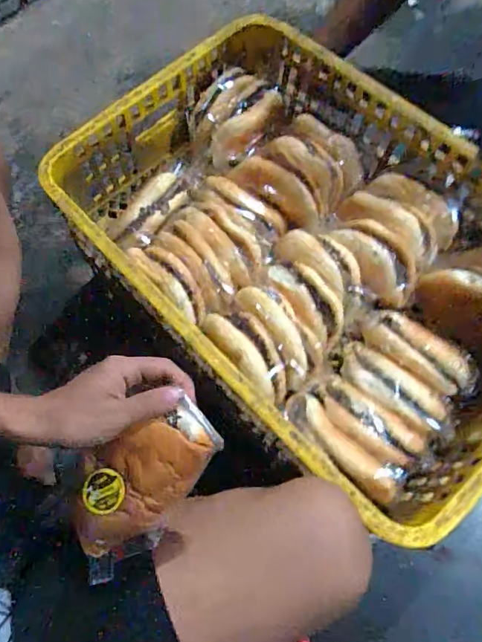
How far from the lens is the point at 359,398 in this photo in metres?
0.57

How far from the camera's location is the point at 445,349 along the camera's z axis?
23.79 inches

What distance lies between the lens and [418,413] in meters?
0.58

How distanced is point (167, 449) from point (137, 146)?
552mm

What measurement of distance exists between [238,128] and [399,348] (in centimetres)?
39.5

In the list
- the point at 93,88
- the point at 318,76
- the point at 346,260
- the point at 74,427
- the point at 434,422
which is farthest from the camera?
the point at 93,88

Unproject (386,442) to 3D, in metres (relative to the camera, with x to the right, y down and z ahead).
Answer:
(0.157, 0.137, 0.562)

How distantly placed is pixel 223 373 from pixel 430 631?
0.51 meters

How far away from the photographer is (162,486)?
327mm

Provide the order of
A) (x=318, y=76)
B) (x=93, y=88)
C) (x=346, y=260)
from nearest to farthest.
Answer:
(x=346, y=260) < (x=318, y=76) < (x=93, y=88)

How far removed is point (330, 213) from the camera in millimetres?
702

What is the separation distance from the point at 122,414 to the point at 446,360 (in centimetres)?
42.8

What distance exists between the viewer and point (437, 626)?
0.71 metres

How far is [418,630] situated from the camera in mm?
708

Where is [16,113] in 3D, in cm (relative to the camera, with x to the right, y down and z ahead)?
(-54.4, -50.1, 104.7)

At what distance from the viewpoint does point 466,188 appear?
0.67m

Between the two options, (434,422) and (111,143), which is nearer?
(434,422)

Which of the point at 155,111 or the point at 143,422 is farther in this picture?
the point at 155,111

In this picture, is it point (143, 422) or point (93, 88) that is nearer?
point (143, 422)

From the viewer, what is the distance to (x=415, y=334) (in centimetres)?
61.1

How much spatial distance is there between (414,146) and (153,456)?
0.58 metres

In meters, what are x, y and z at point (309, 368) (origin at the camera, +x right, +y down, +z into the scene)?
(0.075, 0.057, 0.588)

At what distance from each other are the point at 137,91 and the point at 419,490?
2.044 ft
